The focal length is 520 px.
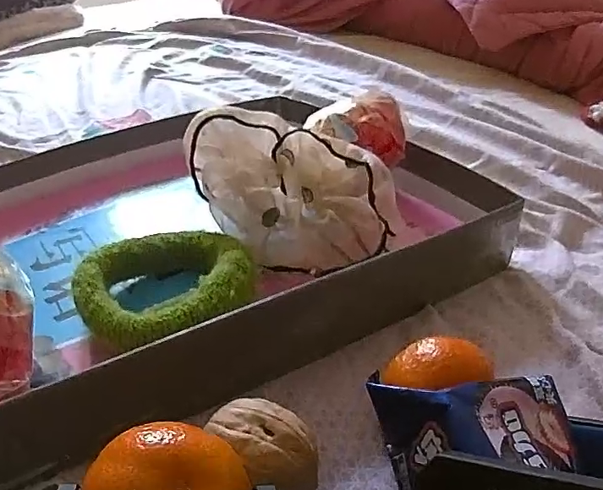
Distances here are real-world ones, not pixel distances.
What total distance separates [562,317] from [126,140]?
0.293 meters

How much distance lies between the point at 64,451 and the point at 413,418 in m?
0.108

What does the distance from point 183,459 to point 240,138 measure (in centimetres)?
18.6

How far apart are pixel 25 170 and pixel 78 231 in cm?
7.9

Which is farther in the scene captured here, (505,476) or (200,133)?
(200,133)

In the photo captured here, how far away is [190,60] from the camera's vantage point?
633mm

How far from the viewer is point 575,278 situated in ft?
0.822

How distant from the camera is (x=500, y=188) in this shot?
270 mm

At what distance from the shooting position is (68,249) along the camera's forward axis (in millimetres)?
259

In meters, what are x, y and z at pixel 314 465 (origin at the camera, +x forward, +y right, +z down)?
(0.134, 0.005, 0.059)

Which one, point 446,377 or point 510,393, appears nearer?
point 510,393

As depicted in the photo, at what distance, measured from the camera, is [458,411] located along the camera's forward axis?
11.1 cm

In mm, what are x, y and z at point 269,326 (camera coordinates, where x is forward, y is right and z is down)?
(176, -11, 28)

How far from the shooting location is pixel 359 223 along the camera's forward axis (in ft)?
0.766

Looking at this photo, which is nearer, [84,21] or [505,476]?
[505,476]

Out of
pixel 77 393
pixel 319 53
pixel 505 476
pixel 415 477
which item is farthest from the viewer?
pixel 319 53

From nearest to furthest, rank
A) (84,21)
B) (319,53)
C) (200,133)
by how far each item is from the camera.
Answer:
(200,133)
(319,53)
(84,21)

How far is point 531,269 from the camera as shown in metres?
0.264

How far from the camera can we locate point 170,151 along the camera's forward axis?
368mm

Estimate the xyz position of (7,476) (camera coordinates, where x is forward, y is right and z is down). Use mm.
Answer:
(132, -91, 71)

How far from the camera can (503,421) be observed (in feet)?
0.381

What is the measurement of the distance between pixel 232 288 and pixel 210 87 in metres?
0.399

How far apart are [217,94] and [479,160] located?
268mm
